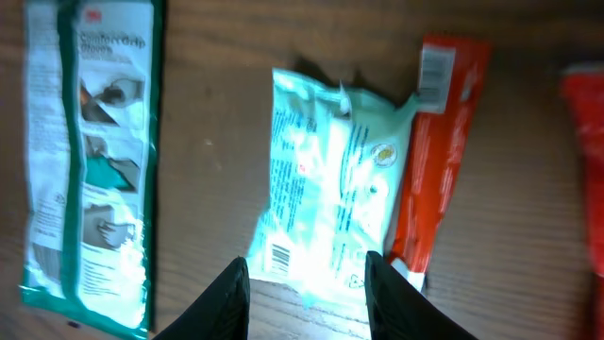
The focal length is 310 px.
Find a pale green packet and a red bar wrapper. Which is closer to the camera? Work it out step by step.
Pale green packet: pixel (341, 128), depth ≈ 15.9 cm
Red bar wrapper: pixel (583, 78), depth ≈ 12.4 cm
Comparison: 12.4 < 15.9
Closer to the camera: red bar wrapper
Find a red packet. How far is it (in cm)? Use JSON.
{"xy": [454, 56], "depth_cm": 15.4}
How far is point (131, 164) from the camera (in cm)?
22.1
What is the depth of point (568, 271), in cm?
15.5
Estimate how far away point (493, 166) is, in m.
0.161
